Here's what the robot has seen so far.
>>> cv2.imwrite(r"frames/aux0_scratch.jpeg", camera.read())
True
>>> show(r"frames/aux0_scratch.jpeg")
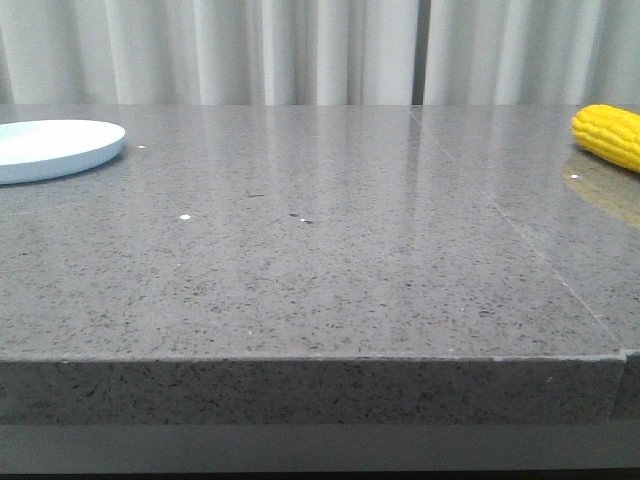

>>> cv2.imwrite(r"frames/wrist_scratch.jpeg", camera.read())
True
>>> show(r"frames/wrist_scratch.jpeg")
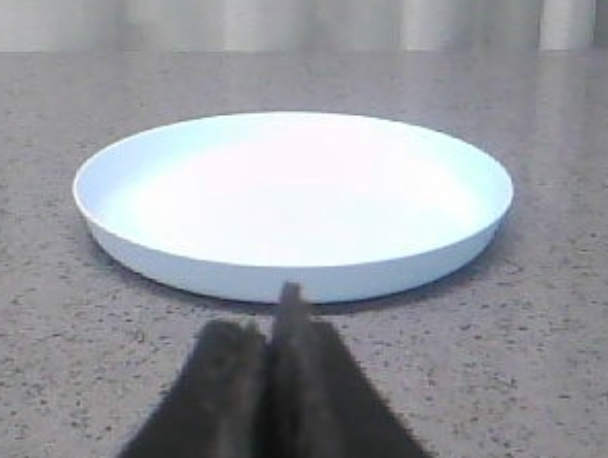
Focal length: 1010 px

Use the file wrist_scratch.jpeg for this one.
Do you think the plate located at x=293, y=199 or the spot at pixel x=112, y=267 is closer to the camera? The spot at pixel x=112, y=267
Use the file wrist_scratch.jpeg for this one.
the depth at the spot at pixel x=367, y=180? About 484mm
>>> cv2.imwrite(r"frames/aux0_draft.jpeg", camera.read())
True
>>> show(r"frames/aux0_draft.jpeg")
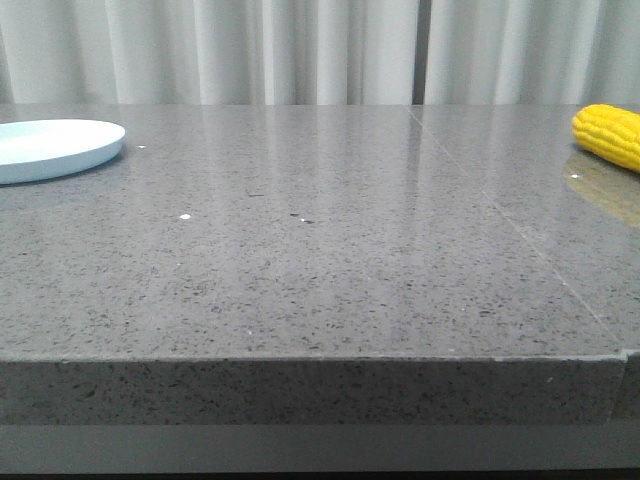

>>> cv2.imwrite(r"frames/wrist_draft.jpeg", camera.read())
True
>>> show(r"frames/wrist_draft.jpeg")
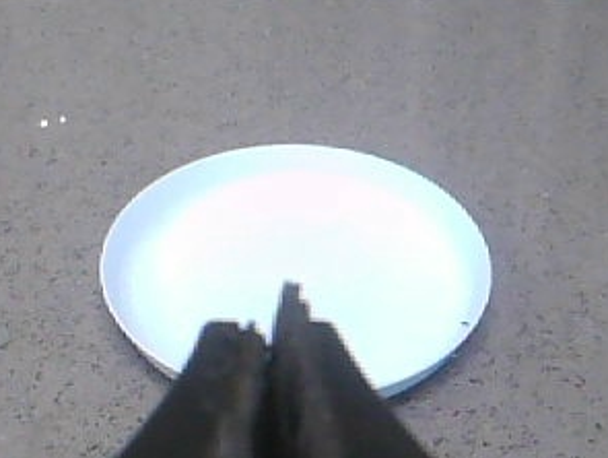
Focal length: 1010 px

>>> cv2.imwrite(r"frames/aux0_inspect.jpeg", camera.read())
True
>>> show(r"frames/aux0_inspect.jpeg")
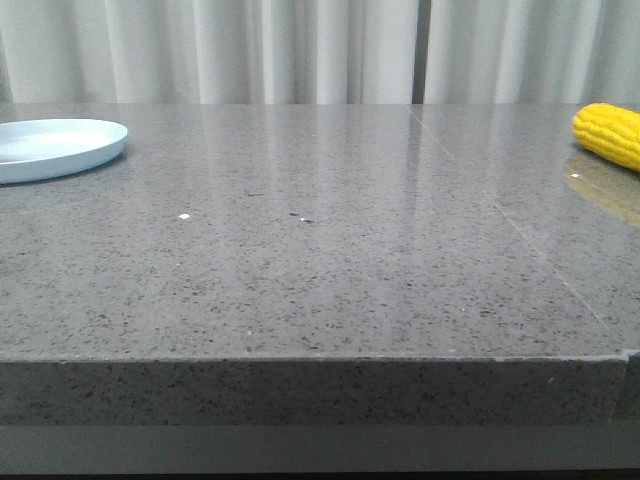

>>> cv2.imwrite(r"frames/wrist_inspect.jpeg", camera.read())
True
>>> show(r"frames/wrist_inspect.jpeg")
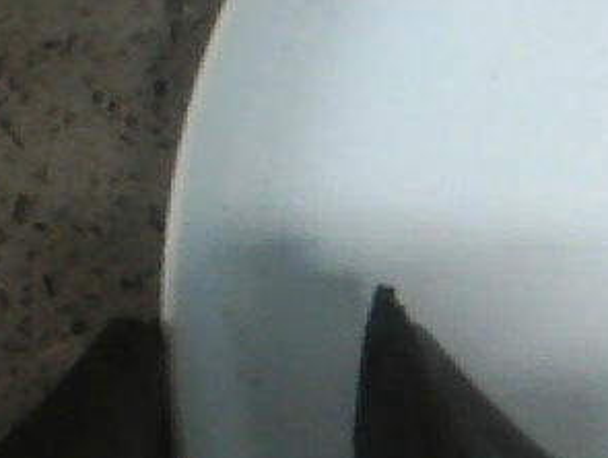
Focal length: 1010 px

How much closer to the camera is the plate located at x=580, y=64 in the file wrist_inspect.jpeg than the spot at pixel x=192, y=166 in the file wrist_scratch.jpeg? 341mm
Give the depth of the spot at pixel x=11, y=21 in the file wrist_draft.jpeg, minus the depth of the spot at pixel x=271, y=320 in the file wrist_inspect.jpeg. 591mm
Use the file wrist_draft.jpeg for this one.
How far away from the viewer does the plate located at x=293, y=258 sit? About 512mm
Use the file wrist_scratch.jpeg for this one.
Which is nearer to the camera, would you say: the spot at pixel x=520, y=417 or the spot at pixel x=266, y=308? The spot at pixel x=520, y=417
